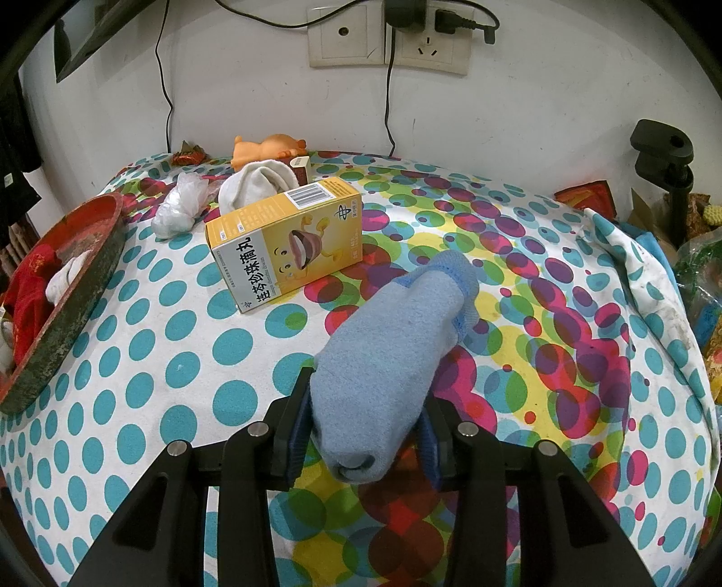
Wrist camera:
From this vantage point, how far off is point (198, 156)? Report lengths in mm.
330
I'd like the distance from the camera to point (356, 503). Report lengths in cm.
9.3
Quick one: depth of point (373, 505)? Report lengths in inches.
3.6
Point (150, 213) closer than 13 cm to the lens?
No.
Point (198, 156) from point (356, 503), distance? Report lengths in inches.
18.4
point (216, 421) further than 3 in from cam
Yes.
